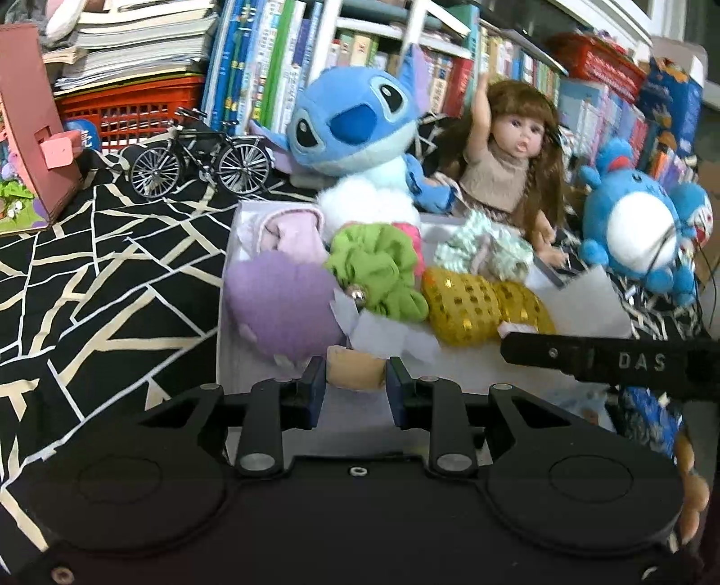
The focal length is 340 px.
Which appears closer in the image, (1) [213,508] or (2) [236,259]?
(1) [213,508]

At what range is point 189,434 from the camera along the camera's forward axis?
0.06 meters

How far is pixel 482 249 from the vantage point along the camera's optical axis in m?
0.27

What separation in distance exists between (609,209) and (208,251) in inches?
22.05

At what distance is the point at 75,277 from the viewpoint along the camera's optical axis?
19.9 centimetres

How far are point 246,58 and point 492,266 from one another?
0.37 meters

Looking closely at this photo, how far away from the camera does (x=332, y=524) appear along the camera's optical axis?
0.140ft

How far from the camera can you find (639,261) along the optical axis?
0.40m

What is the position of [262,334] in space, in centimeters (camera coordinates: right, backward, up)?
(-5.2, -17.7, -2.7)

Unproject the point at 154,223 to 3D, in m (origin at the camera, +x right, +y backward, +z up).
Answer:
(-0.203, -0.288, 0.061)

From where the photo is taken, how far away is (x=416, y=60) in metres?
0.35

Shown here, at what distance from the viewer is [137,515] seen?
0.118 feet

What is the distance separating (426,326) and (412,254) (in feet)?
0.17

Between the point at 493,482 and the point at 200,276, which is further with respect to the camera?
the point at 200,276

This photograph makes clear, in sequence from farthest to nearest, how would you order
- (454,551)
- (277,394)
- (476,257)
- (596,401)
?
(476,257)
(596,401)
(277,394)
(454,551)

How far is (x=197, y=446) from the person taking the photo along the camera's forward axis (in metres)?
0.06

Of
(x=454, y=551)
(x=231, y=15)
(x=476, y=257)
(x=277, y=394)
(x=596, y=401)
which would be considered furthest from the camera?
(x=231, y=15)

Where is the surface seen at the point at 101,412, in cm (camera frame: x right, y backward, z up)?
(-13.6, -13.0, -6.8)

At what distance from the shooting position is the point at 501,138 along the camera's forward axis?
37.1 cm

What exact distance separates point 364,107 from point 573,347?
282 millimetres

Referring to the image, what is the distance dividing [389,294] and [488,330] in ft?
0.24

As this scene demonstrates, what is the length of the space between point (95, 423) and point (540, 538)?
190 millimetres
